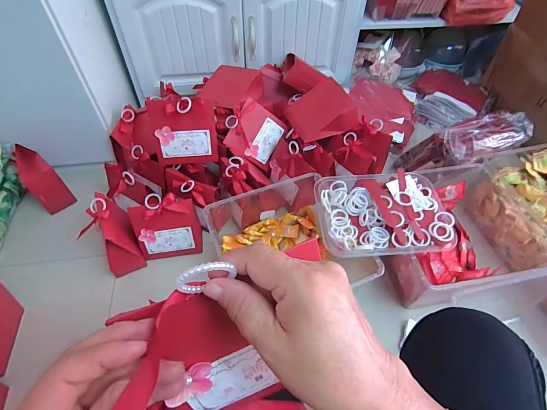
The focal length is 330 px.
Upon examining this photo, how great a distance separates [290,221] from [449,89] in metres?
0.88

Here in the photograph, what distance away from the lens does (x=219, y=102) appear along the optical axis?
97.3cm

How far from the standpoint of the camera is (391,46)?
124.3 centimetres

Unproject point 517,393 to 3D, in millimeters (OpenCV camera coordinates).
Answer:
(252, 194, 337)

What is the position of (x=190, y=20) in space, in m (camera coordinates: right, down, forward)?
(-0.252, -0.565, 0.996)

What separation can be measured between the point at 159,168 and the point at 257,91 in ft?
1.30

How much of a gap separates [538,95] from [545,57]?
0.11 m

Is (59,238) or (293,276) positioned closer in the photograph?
(293,276)

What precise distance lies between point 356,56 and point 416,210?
2.720 feet

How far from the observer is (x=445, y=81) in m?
1.26

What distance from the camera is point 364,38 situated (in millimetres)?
1235

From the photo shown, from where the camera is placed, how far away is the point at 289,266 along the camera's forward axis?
18.5cm

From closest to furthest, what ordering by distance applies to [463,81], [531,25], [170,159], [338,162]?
[170,159] < [338,162] < [531,25] < [463,81]

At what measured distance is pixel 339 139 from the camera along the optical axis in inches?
37.07

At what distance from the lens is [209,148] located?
826mm

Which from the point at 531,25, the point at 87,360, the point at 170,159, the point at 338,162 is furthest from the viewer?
the point at 531,25

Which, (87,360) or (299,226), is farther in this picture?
(299,226)

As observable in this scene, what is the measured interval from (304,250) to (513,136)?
0.87m

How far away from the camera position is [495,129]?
0.85m

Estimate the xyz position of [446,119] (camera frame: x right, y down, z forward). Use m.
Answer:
(0.615, -0.304, 1.157)

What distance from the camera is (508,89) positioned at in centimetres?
115.4

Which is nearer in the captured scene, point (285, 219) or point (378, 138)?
point (285, 219)

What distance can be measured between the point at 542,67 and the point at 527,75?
0.06 meters
